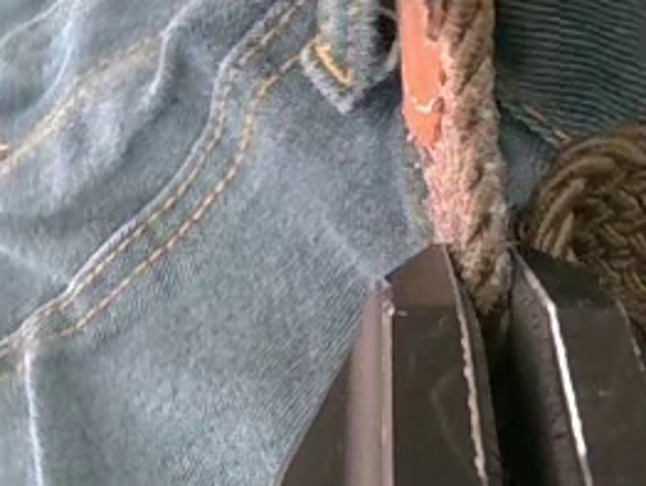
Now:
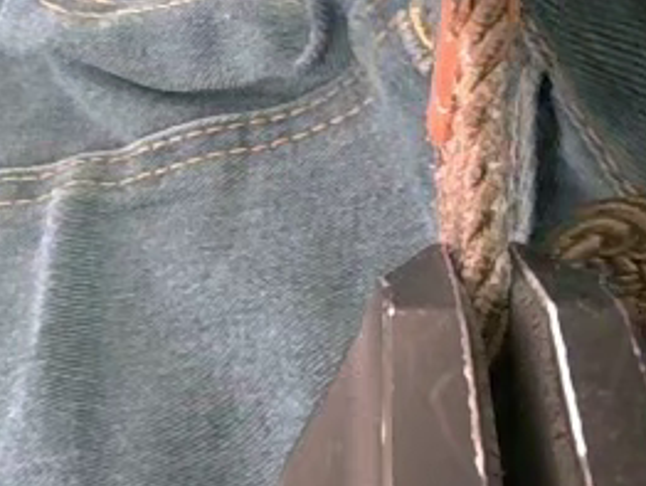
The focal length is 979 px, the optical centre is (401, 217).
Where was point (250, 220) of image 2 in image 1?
[199, 319]
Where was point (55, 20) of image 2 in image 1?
out of view
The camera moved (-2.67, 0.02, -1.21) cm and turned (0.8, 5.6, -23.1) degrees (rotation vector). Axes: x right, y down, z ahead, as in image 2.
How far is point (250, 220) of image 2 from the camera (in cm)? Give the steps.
Match in image 1: (199, 319)
Lens distortion: small
With the camera's turn undone = (199, 319) rotated by (-0.8, -5.6, 23.1) degrees = (72, 226)
Disparity in x = 72 - 250 = -178 px
Pixels from centre = 72 - 401 = -329 px
Depth = (focal length × move right - pixels from centre × move ahead) / disparity = (979 × (-2.67) - (-329) × (-1.21)) / (-178) = (-2613.93 - 398.09) / (-178) = -3012.02 / (-178) = 16.9 cm
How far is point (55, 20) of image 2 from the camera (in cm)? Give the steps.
Match in image 1: out of view, so can't triangulate
Depth ≈ 20.4 cm
